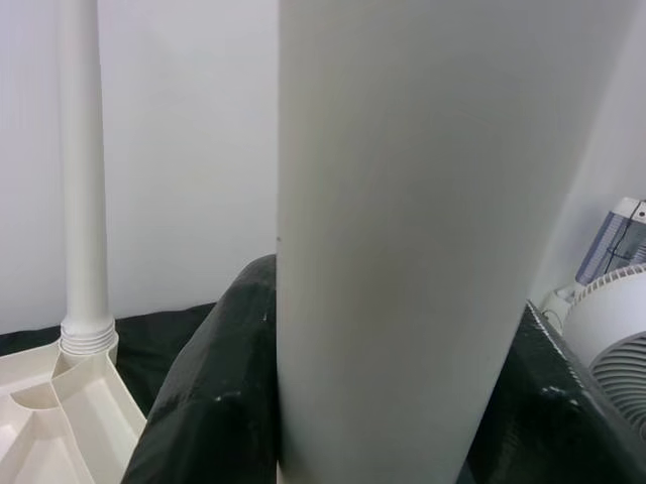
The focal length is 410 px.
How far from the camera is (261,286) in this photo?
0.068m

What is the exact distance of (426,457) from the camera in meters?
0.060

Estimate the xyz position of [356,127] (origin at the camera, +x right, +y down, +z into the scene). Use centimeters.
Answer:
(0.4, -1.7, 5.9)

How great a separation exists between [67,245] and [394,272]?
42.8 cm

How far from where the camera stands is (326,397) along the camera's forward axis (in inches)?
2.29

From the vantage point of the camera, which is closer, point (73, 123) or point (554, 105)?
point (554, 105)

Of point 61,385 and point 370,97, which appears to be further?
point 61,385

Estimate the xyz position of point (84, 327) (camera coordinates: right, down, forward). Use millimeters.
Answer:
(-257, 88, 425)

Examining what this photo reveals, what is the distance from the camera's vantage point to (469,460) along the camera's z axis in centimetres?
6.4

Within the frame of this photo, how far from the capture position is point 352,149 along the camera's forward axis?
2.36 inches

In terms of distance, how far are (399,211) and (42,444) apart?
16.45 inches

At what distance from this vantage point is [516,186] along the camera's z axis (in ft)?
0.198

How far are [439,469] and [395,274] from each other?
30 millimetres

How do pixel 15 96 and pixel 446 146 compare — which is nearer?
pixel 446 146

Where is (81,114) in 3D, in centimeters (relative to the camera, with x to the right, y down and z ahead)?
(-22.7, -11.9, 37.0)

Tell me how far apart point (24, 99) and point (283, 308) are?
487 millimetres

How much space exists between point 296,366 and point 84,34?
16.36 inches

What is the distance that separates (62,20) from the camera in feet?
1.137

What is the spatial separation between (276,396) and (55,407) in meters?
0.432

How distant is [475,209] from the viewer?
61 millimetres

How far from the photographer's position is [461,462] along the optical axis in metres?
0.065
